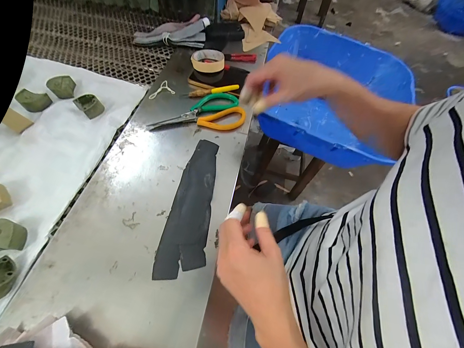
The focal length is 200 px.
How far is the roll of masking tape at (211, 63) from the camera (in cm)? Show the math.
Edge pixels: (190, 61), (224, 61)
Real size ≈ 8.2 cm
Apparent size = 224 - 190 = 34 px
Distance = focal length · real size / apparent size = 200 · 8.2 / 34 = 48.2 cm
